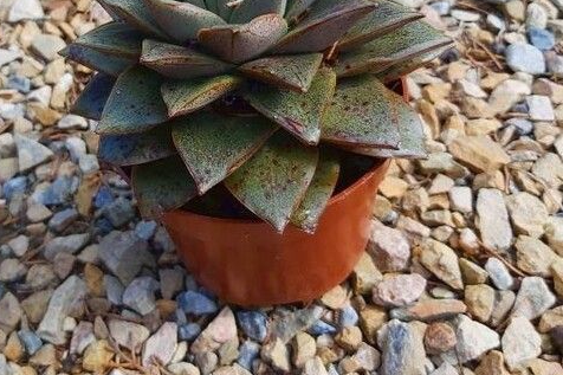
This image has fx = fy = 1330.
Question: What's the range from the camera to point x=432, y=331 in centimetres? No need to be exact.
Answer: 54 cm.

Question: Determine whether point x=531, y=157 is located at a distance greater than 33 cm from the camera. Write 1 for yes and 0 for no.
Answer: 1

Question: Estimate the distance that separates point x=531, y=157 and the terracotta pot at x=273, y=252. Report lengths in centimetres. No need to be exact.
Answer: 16 cm.

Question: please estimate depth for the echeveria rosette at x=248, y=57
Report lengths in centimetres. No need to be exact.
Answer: 47 cm.

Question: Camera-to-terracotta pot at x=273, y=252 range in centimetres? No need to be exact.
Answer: 52 cm.

